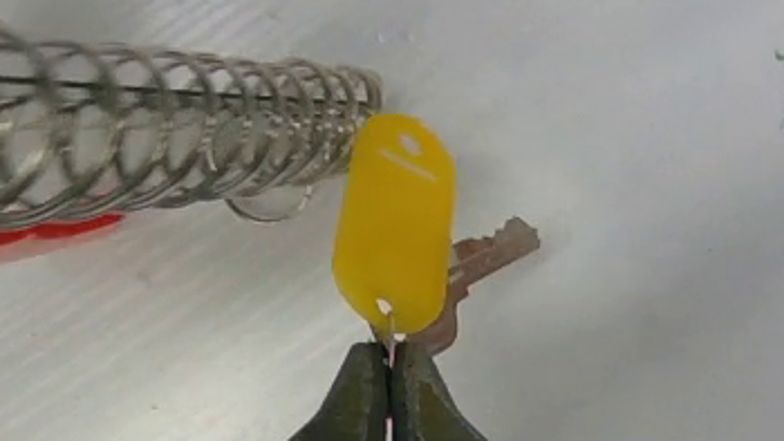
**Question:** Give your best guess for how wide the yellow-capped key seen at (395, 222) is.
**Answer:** Width-wise, the yellow-capped key seen at (395, 222) comes in at 0.7 in.

